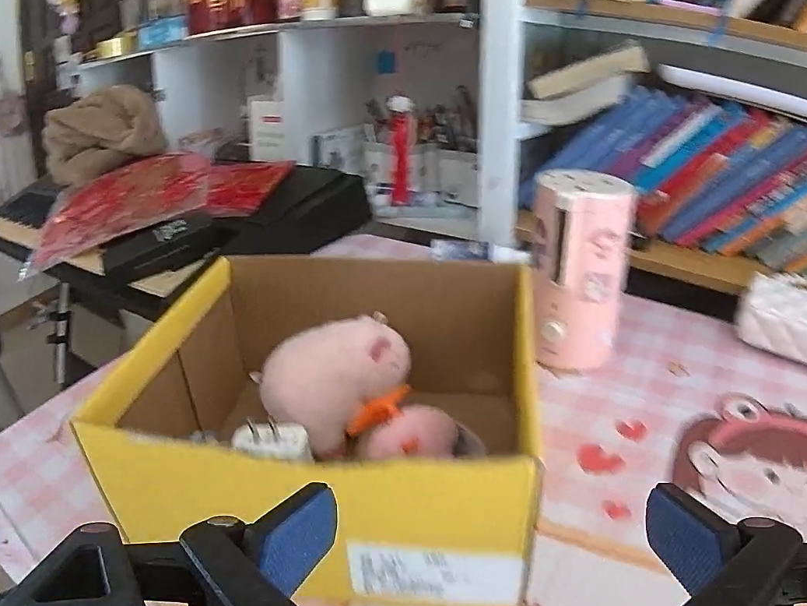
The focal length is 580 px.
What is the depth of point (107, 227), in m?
0.719
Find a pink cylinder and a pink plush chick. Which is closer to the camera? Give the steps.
Pink cylinder: at (584, 213), depth ~ 43.7 cm
Pink plush chick: at (424, 431), depth ~ 34.5 cm
Comparison: 34.5 < 43.7
Closer to the camera: pink plush chick
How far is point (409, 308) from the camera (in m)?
0.430
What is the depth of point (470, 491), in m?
0.247
